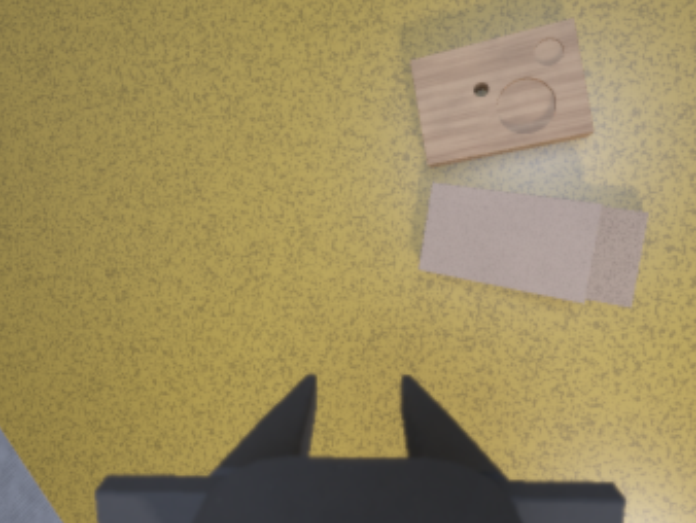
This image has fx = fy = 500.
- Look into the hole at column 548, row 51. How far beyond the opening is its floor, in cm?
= 0.4
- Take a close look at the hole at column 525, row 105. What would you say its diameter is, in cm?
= 4.6
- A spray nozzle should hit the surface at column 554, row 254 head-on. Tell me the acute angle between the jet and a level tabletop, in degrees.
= 81
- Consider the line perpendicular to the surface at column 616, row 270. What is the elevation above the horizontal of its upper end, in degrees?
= 90
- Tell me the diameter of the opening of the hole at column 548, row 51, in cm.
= 2.2
